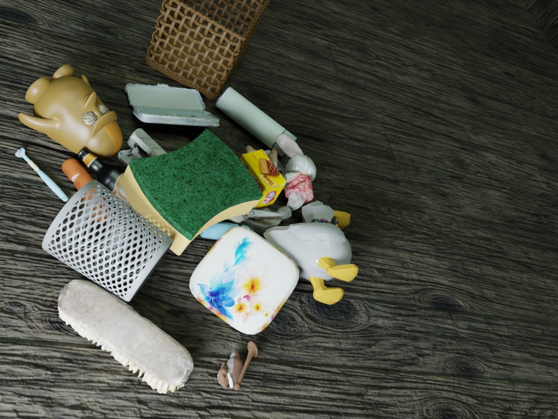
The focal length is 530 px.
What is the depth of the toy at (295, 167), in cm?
132.9
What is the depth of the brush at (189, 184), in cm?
110.3
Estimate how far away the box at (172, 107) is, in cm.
134.0
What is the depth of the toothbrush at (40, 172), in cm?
109.2
